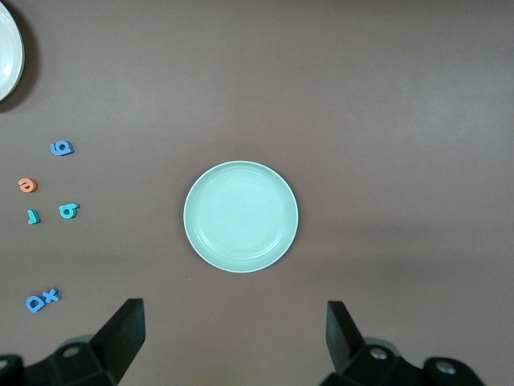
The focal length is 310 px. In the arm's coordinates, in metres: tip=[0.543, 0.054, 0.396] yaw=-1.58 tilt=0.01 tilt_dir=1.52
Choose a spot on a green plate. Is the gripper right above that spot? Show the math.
Green plate: pixel (241, 217)
Where the gripper would land: (254, 202)
Offset right in the image ≈ -0.024 m
Offset up in the image ≈ -0.027 m
Image right, in the arm's axes = (cos(yaw), sin(yaw)) = (cos(-1.58), sin(-1.58)) = (-0.009, -1.000)
Image up, in the arm's axes = (-sin(yaw), cos(yaw)) = (1.000, -0.009)
Move = offset right × image right + offset up × image up = -0.024 × (-0.009, -1.000) + (-0.027) × (1.000, -0.009) = (-0.027, 0.024) m
Goal = tip + move = (0.543, 0.054) + (-0.027, 0.024) = (0.516, 0.078) m
Distance to move = √((-0.027)² + 0.024²) = 0.036 m
Lined up (within 0.02 m)? 0.036 ≥ 0.02, so no
